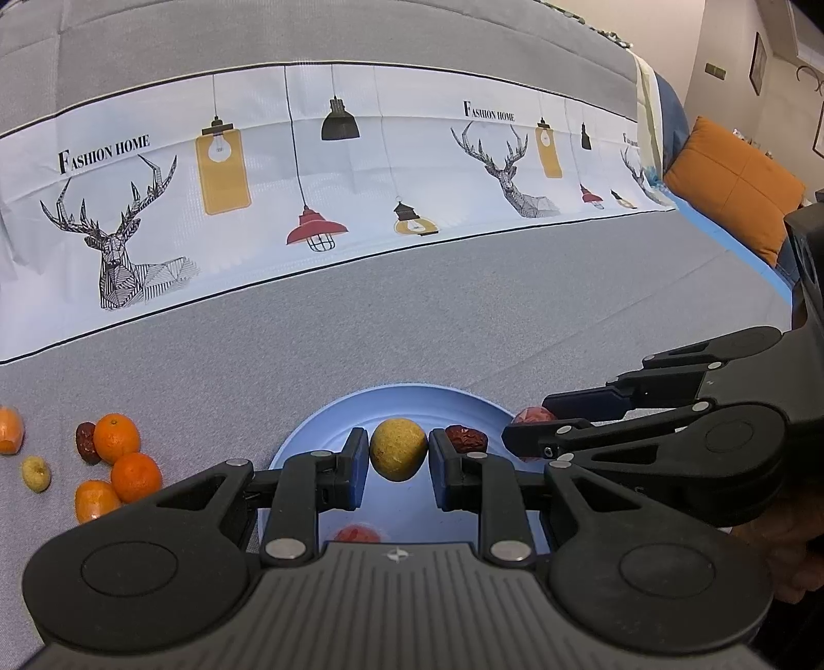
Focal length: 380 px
Query: What's the distance to the small yellow fruit near (399, 440) from the camera position? Use centimeters. Number only.
Result: 14.5
Query: How far should the jaws open to grab the small yellow fruit near (399, 440)? Use centimeters. Number only.
Result: 2.3
Query: Of the orange cushion near (714, 187) and the light blue plate near (401, 510), which is a longer way from the camera?
Result: orange cushion
Query: How much distance lies between the small yellow fruit near (399, 440) and the orange cushion near (714, 187), point to point? Use centimeters. Number only.
Result: 149.5
